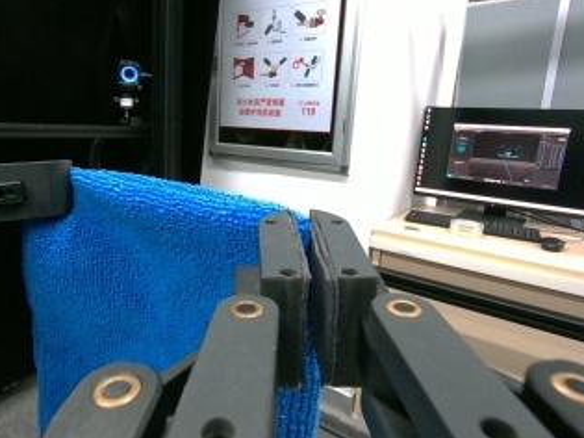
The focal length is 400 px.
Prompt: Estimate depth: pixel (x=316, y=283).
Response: 0.1 metres

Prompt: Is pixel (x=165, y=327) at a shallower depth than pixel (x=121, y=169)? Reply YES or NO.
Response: YES

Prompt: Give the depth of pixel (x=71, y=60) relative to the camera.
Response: 1.2 metres

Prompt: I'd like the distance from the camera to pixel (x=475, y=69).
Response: 1.8 metres

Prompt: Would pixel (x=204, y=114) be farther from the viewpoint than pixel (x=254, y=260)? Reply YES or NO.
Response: YES

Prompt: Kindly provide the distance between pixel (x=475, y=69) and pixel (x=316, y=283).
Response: 1.9 metres

